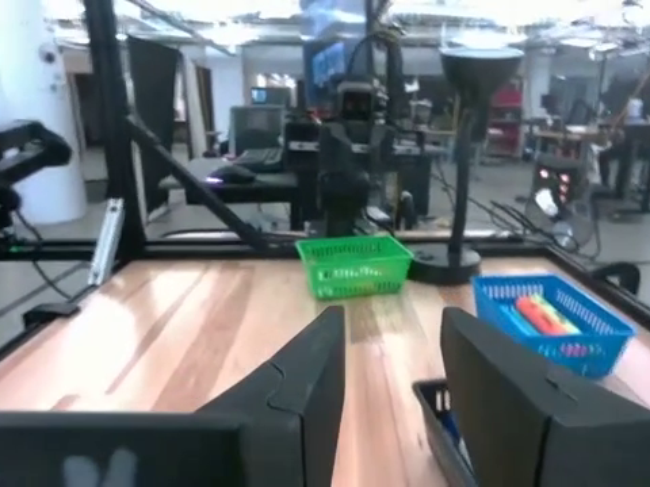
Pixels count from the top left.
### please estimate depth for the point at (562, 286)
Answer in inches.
19.8 inches

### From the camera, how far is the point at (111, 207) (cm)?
72.7 centimeters

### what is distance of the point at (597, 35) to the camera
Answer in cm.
402.5 centimeters

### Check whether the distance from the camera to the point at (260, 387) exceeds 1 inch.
yep

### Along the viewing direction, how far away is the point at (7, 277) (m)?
2.875 meters

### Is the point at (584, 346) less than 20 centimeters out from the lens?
nope

